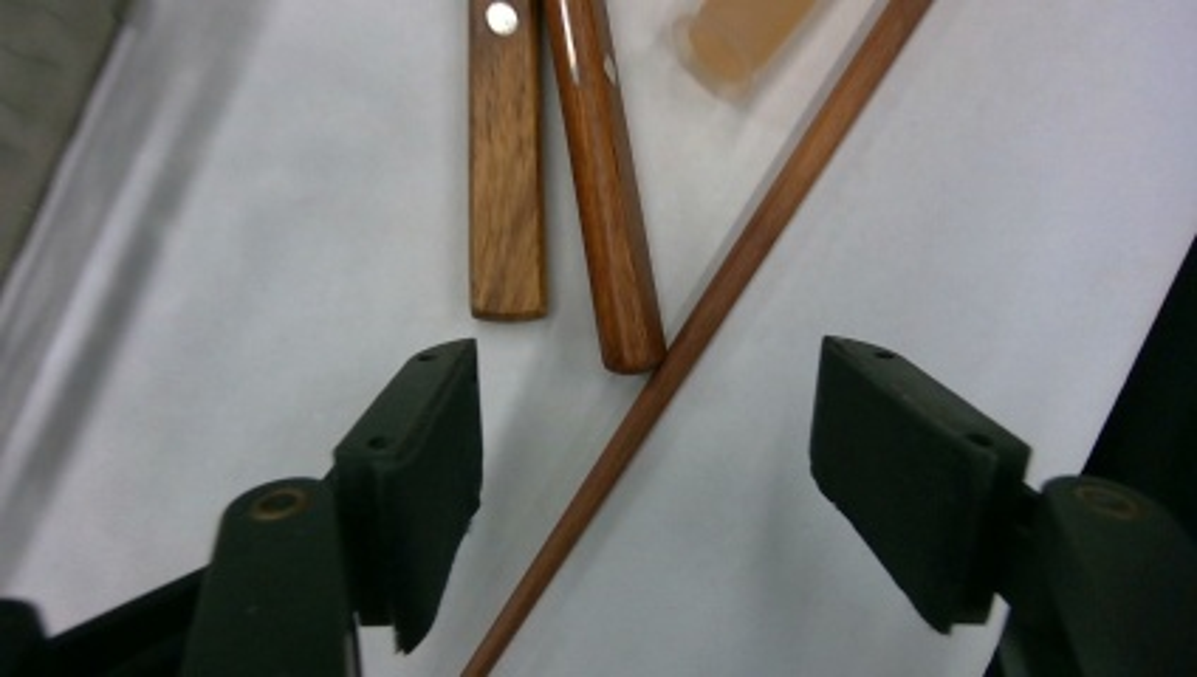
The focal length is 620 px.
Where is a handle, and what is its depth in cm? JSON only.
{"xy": [622, 289], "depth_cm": 12.3}
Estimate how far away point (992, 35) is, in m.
0.141
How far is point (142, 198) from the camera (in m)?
0.132
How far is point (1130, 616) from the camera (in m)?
0.050
